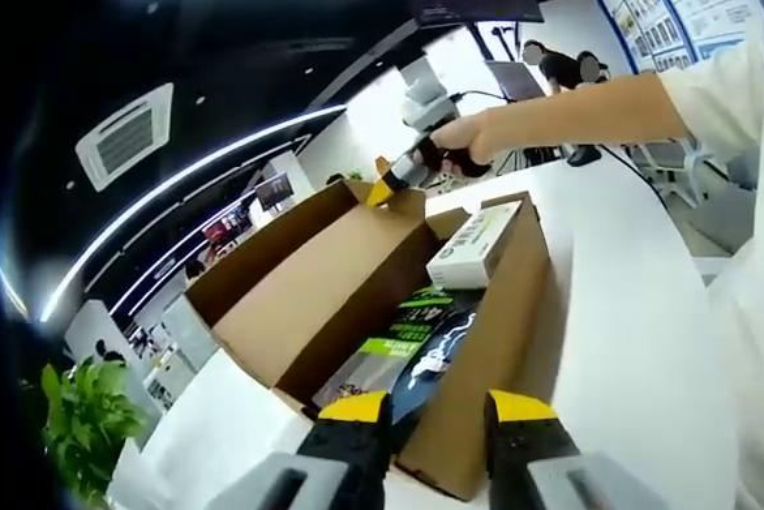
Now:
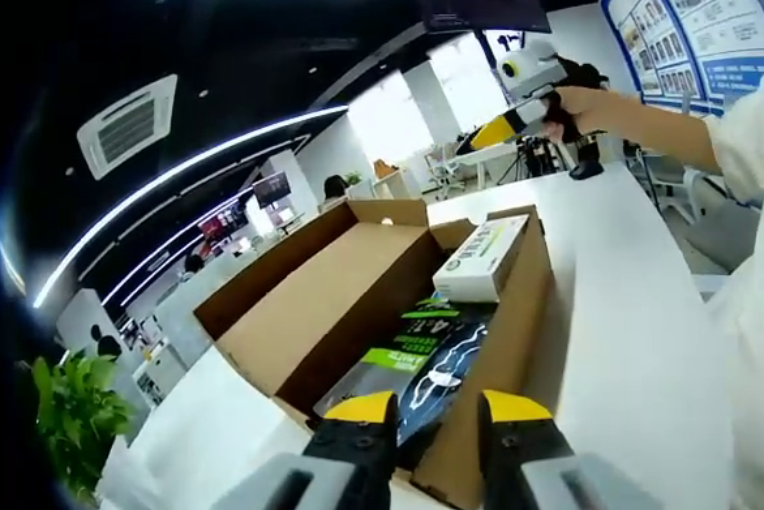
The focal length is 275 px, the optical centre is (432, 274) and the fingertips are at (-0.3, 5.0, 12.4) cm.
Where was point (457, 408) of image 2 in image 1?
[448, 391]
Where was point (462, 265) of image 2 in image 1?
[455, 252]
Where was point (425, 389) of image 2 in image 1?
[418, 375]
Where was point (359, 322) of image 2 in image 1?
[357, 313]
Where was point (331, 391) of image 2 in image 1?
[329, 382]
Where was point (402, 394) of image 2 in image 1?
[395, 382]
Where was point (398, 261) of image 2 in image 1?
[395, 251]
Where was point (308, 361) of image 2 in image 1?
[307, 352]
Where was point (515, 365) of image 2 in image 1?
[510, 352]
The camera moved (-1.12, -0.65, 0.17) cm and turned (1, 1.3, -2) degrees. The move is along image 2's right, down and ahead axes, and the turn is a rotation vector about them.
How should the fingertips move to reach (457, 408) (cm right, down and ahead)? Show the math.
Same point in image 1: (448, 391)
Lens distortion: too large to triangulate
Depth: about 12.3 cm
Right of the camera: about 1.3 cm
Down from the camera: about 6.6 cm
From the fingertips = (right, down, depth) - fingertips = (1.3, 6.6, 12.3) - (-0.3, 5.0, 12.4) = (1.6, 1.6, -0.1) cm
Would the fingertips close on that exact spot? maybe
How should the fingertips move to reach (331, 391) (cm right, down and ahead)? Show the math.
Same point in image 1: (329, 382)
Lens distortion: noticeable, but triangulation still works here
Corrected for the turn = (329, 382) rotated by (-1, -1.3, 2) degrees = (317, 385)
Shift in x = 317 - 331 = -14 px
Pixels from centre = 317 - 432 = -115 px
Depth = (focal length * move right - pixels from centre * move ahead) / shift = (275 * (-1.12) - (-115) * 0.17) / (-14) = (-308 - (-19.55)) / (-14) = -288.45 / (-14) = 20.6 cm
Right of the camera: about -8.5 cm
Down from the camera: about 9.9 cm
From the fingertips = (right, down, depth) - fingertips = (-8.5, 9.9, 20.6) - (-0.3, 5.0, 12.4) = (-8.2, 4.9, 8.2) cm
Would the fingertips close on that exact spot? no
